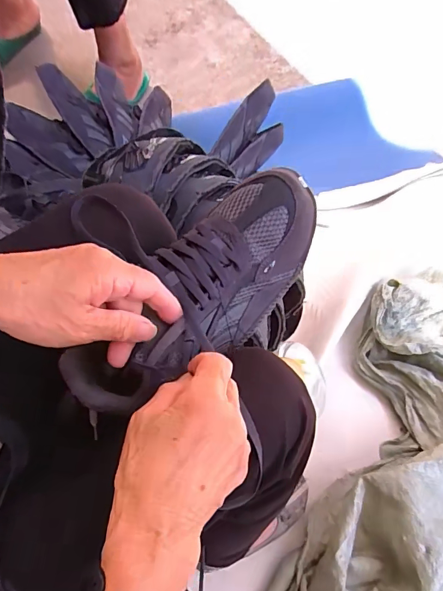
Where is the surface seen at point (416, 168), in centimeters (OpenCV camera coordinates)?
(38.7, -23.6, 90.8)

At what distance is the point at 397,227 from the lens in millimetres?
890

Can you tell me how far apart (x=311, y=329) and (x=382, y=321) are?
0.403ft

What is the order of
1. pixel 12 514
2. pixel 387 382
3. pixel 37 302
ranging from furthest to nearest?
1. pixel 387 382
2. pixel 12 514
3. pixel 37 302

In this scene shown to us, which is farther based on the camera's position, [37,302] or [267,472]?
[267,472]

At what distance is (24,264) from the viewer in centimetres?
24.5

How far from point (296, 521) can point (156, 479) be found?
0.530 m

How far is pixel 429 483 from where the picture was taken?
0.555 metres

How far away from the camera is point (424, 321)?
0.776 metres

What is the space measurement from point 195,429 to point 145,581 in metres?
0.081

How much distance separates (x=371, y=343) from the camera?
0.755 meters

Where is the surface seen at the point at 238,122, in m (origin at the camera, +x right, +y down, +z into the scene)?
(0.025, -0.266, 0.740)

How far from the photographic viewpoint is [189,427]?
0.213 m

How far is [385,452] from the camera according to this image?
700 mm

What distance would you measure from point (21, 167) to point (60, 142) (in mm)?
77

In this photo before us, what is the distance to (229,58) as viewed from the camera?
1055 millimetres

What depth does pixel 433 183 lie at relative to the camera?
0.889m

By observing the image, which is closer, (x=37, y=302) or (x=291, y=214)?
(x=37, y=302)

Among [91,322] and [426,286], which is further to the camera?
[426,286]

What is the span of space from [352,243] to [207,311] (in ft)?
2.114

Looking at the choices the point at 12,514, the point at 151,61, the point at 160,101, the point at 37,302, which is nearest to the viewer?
the point at 37,302

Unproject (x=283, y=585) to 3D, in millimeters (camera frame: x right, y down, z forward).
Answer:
(103, 469, 577)

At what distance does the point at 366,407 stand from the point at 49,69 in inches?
31.41
